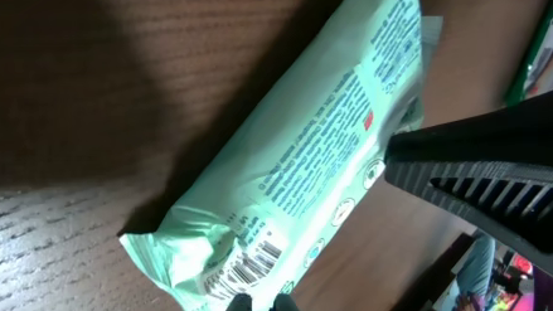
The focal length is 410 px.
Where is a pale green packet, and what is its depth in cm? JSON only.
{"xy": [239, 238], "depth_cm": 10.9}
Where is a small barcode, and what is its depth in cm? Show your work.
Position in the image: (232, 281)
Opposite edges: (212, 295), (277, 248)
Size in the image = √((277 - 212)² + (295 - 248)²) = 80 px
Real size ≈ 2.3 cm
Depth = focal length × real size / size in the image = 410 × 2.3 / 80 = 11.8 cm
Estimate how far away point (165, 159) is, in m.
0.10
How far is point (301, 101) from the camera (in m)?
0.11
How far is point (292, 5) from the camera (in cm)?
11.4
